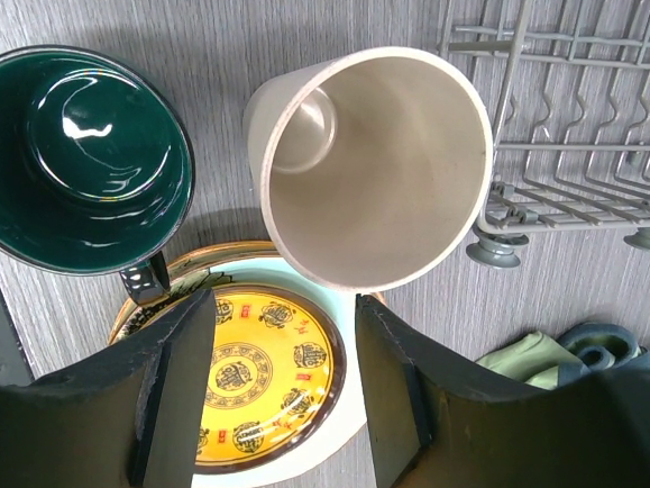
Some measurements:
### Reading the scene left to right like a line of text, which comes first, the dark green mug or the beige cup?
the dark green mug

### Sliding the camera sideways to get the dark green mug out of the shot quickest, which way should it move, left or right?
right

